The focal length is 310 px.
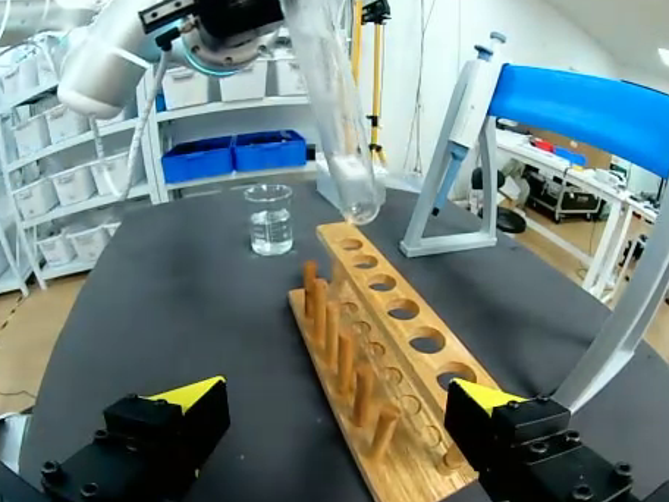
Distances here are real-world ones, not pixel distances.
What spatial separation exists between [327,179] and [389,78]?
6.935 ft

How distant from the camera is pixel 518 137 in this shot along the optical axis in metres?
1.795

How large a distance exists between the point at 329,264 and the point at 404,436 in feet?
0.821

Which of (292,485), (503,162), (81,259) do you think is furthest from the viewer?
(503,162)

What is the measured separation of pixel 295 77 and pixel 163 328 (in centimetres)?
162.1

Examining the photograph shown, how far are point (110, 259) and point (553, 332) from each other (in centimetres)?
63.7

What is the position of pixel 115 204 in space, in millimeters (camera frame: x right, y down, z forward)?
(-1566, -361, 1799)

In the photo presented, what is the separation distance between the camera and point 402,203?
1.953 ft

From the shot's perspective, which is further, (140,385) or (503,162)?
(503,162)

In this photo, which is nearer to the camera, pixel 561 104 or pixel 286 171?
pixel 561 104

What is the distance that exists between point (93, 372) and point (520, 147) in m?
2.207

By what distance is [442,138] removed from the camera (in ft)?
1.129

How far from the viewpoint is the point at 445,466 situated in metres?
0.147

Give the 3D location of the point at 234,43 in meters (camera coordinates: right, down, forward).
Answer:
(-0.083, -0.175, 0.207)

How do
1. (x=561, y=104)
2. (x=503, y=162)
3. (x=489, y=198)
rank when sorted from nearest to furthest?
1. (x=561, y=104)
2. (x=489, y=198)
3. (x=503, y=162)

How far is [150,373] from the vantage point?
0.233 m

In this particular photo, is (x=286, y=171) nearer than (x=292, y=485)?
No

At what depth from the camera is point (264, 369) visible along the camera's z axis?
0.815ft

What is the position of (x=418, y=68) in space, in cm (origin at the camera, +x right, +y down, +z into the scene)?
(69.6, -155.3, 222.0)

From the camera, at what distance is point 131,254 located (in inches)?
16.90

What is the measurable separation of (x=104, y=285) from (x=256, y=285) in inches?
9.26

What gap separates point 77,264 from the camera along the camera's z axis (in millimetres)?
1594

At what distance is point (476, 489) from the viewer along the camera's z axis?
14.5cm
